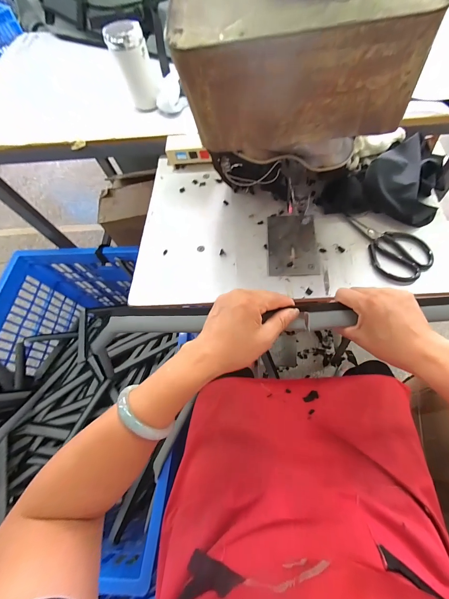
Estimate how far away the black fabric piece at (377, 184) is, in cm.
49.8
